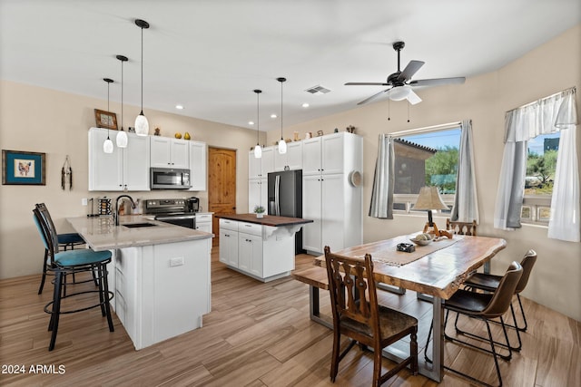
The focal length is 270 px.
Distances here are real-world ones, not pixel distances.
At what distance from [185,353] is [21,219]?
380cm

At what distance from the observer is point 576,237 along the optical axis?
102 inches

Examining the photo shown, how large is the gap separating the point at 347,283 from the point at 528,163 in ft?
10.5

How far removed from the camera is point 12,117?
12.9ft

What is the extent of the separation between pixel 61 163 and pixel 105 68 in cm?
189

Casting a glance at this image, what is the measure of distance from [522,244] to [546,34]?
231 centimetres

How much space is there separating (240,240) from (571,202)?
383 centimetres

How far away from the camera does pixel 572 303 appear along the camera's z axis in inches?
107

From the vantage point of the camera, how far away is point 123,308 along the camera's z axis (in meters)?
2.54

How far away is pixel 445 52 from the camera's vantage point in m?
3.07

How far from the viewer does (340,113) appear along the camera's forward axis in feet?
18.1

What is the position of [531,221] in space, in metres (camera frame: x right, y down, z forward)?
(2.90, 0.34, 3.23)

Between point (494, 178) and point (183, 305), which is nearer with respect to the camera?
point (183, 305)

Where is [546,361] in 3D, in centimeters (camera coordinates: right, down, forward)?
(193, 127, 203)

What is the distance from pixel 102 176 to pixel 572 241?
6217mm

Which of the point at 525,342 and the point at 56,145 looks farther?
the point at 56,145

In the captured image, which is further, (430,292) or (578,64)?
(578,64)

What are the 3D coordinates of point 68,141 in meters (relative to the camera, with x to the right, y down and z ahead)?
(-3.62, -0.84, 4.38)

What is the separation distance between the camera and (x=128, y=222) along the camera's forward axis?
3633 mm

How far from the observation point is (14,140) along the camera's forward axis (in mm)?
3949

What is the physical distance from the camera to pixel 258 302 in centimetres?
312

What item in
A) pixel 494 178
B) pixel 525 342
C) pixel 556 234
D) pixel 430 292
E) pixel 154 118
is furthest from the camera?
pixel 154 118

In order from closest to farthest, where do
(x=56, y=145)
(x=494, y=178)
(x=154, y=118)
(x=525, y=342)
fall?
(x=525, y=342) → (x=494, y=178) → (x=56, y=145) → (x=154, y=118)
